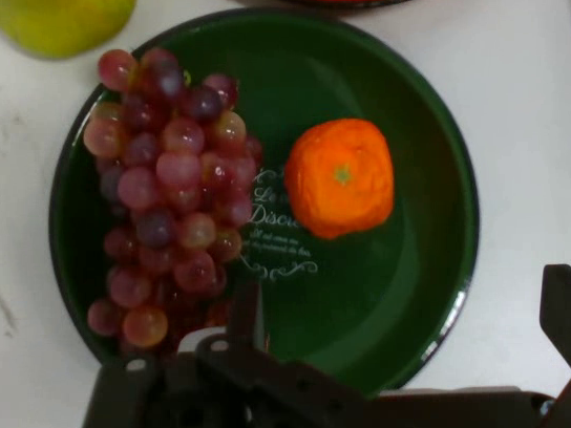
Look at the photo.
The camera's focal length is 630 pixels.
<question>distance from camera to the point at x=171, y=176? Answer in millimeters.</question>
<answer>roughly 293 mm</answer>
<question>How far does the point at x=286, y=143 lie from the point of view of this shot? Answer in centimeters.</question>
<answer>roughly 35.9 cm</answer>
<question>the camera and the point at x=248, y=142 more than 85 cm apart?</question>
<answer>nope</answer>
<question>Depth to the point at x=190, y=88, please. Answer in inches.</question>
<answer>roughly 12.7 in</answer>
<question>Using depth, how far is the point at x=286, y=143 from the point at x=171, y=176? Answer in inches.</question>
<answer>roughly 3.4 in</answer>
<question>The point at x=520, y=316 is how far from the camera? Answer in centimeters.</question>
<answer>roughly 35.5 cm</answer>
